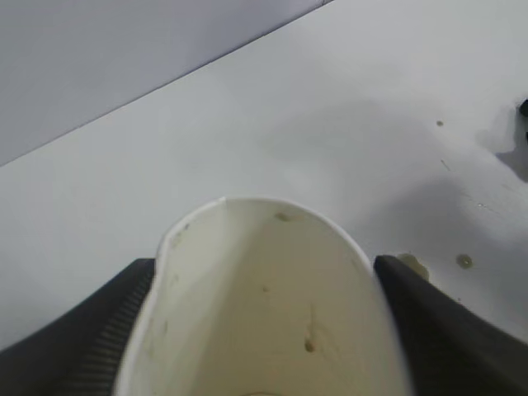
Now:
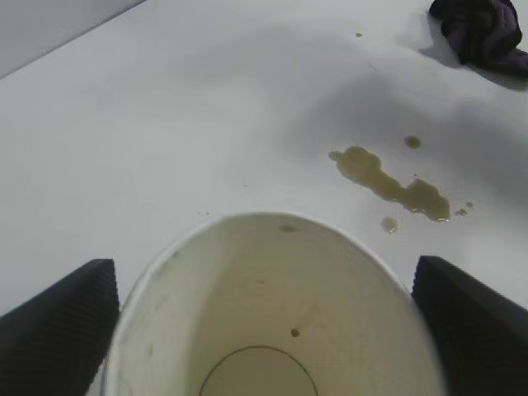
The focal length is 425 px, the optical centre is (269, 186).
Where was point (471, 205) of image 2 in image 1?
hidden
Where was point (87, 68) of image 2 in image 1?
[179, 117]
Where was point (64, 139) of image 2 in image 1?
[149, 191]
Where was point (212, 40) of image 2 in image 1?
[296, 105]
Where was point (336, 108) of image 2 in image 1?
[398, 206]
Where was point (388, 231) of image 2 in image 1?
hidden
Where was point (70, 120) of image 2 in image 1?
[157, 171]
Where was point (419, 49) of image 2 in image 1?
[497, 153]
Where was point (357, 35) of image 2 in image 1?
[438, 123]
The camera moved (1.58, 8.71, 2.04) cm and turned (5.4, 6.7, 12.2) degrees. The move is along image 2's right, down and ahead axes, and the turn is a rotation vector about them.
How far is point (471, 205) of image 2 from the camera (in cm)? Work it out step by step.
Same point in image 1: hidden, so can't triangulate
Estimated depth ≈ 26.9 cm
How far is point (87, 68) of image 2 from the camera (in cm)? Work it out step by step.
Same point in image 1: (179, 117)
Lens distortion: small
Corrected for the turn = (179, 117) rotated by (-5.4, -6.7, -12.2) degrees = (118, 182)
Parallax in y = 182 - 68 = 114 px
Pixels from centre = 182 - 186 = -4 px
Depth = (focal length × move down - pixels from centre × move ahead) / parallax = (425 × 8.71 - (-4) × 2.04) / 114 = (3701.75 - (-8.16)) / 114 = 3709.91 / 114 = 32.5 cm
